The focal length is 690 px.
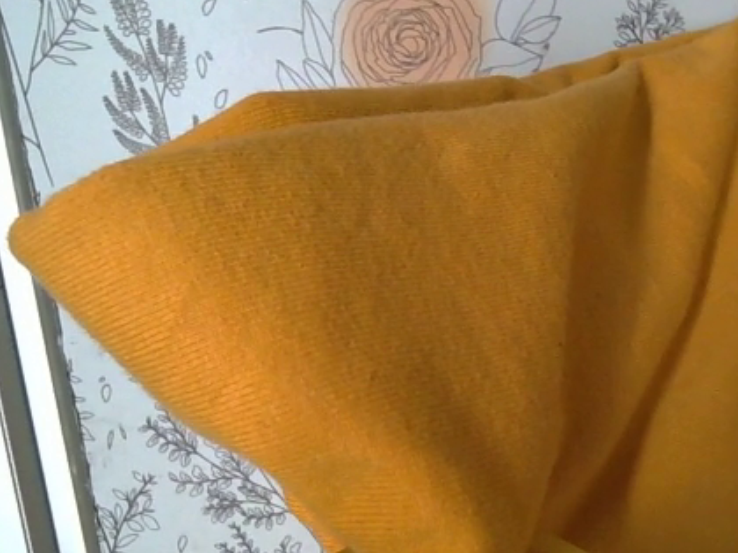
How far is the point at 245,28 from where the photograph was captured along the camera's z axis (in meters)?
0.192

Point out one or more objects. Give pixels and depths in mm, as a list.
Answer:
- shirt [668, 285]: 140 mm

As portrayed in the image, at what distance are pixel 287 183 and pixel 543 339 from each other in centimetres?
3.4

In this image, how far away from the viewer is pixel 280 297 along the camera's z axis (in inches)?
2.66

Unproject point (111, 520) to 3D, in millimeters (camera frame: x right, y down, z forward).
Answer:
(-76, 73, 210)

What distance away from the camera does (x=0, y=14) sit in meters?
0.202

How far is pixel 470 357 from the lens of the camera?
74 millimetres

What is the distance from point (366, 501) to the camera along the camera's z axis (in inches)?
2.69

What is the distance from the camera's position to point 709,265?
0.145 meters

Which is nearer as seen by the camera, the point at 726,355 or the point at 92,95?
the point at 726,355

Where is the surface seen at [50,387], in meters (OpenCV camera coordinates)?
(-0.092, 0.033, 0.209)

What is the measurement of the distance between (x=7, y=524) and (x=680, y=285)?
201 millimetres

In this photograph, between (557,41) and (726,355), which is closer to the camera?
(726,355)

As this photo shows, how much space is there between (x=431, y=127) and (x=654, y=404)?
0.296 ft

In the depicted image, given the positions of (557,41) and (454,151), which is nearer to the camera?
(454,151)

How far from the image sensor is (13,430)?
21.2 centimetres

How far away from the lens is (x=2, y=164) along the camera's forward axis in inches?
8.09

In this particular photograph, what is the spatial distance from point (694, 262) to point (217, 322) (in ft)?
0.376
